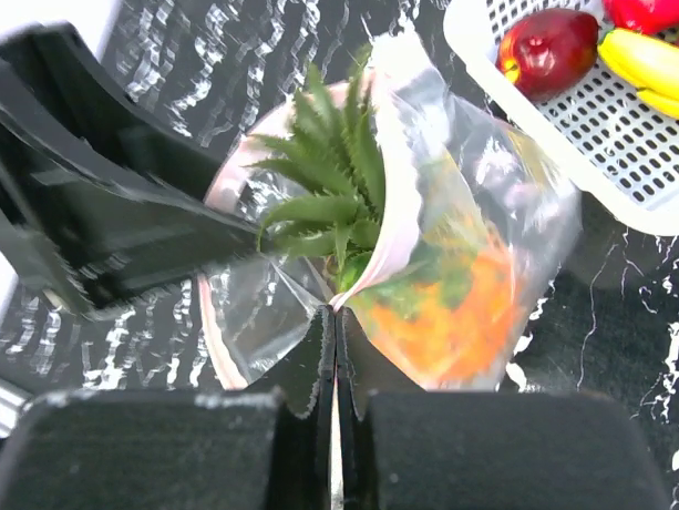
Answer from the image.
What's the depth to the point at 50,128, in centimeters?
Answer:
About 14.8 cm
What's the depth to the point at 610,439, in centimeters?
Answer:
About 3.1 cm
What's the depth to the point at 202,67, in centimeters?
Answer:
About 62.2 cm
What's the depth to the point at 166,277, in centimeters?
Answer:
About 19.7 cm
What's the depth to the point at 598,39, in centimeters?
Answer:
About 38.8 cm
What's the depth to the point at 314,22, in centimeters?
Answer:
About 56.5 cm
